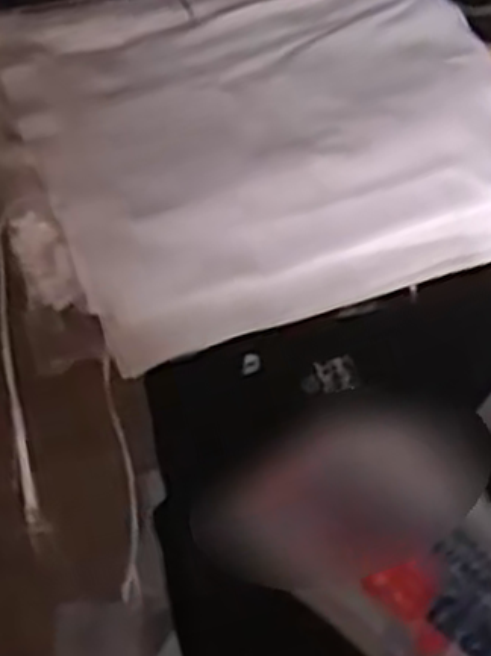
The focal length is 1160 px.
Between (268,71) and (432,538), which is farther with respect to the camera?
(268,71)

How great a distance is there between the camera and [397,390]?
0.93 meters

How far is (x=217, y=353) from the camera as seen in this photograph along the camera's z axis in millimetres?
936

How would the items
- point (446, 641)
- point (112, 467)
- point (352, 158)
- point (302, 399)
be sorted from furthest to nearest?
point (112, 467) > point (352, 158) > point (302, 399) > point (446, 641)

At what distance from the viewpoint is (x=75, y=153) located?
1041 millimetres

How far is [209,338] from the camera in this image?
0.96 metres

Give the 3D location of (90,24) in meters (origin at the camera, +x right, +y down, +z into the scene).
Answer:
(-0.154, -0.302, 1.148)

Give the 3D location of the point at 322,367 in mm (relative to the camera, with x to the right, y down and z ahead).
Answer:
(62, 31, 930)

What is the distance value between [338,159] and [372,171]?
3.1 centimetres

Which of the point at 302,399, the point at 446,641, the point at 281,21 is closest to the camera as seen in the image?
the point at 446,641

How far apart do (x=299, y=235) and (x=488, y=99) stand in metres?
0.24

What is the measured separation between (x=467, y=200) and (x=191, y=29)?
1.077 ft

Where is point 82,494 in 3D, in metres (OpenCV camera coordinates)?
(-0.236, 0.241, 1.702)

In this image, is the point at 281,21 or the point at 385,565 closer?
the point at 385,565

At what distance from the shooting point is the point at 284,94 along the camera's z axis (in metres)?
1.06

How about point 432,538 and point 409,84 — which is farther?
point 409,84

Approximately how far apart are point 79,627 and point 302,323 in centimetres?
89.8

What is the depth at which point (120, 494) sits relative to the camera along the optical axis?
1.69 metres

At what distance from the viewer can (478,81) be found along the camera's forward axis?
1086mm

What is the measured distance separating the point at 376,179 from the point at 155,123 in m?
0.21

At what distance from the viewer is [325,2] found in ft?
3.78

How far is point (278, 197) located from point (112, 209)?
13.9 cm

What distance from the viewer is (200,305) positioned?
954 mm
